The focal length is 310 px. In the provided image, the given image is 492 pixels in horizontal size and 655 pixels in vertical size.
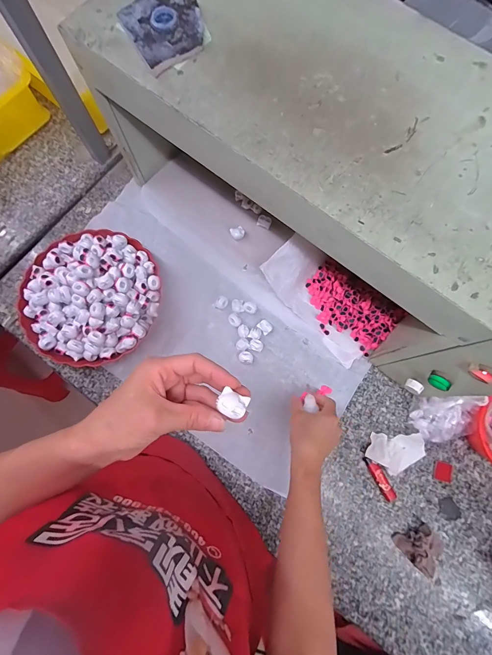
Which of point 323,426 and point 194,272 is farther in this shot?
point 194,272

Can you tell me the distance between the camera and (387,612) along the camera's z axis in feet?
1.613

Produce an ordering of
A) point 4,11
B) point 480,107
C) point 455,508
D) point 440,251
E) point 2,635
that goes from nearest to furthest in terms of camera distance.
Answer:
point 2,635, point 440,251, point 480,107, point 4,11, point 455,508

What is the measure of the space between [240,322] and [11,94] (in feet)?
1.945

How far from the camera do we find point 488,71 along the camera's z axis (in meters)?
0.360

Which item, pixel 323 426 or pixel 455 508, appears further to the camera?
pixel 455 508

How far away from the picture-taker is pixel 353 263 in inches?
13.38

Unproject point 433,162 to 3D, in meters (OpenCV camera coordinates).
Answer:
(0.197, -0.173, 0.330)

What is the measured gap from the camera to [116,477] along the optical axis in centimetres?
32.0

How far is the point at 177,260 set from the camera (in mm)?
618

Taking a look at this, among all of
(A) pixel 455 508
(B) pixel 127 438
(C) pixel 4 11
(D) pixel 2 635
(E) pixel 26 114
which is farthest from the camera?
(E) pixel 26 114

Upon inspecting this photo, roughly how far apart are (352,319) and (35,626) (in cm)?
52.5

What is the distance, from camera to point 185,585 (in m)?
0.220

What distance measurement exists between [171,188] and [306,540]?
0.620 m

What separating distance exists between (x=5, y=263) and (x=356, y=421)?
0.721 meters

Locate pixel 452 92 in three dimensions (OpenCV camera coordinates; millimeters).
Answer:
(230, -262, 350)

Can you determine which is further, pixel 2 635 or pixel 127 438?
pixel 127 438

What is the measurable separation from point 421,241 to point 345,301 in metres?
0.258

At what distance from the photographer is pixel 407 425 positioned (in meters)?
0.549

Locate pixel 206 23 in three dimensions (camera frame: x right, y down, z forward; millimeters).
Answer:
(-46, -351, 363)

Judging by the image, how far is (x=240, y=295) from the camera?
1.939 ft

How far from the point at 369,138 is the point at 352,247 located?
0.395 ft

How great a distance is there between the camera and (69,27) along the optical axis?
1.188 feet
